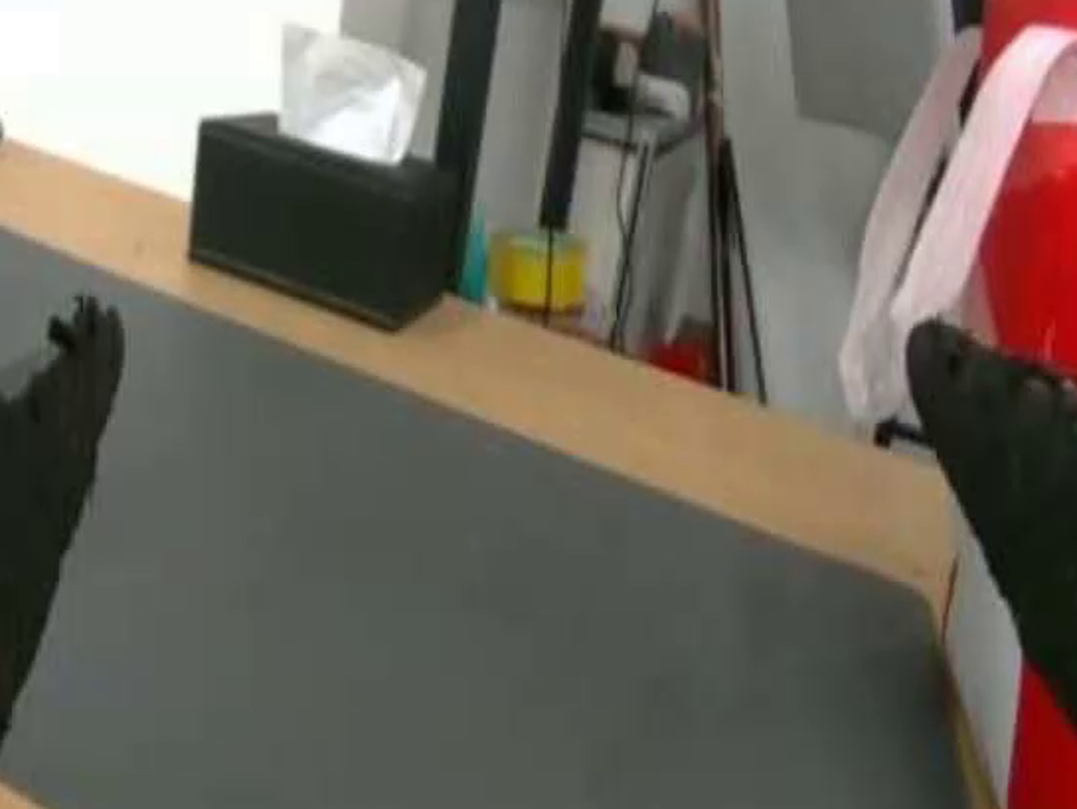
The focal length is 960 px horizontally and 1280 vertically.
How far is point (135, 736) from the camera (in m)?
0.368
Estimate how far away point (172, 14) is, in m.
1.019
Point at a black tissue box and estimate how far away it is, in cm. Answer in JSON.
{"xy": [342, 232], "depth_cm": 79.4}
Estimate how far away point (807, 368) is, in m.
3.064
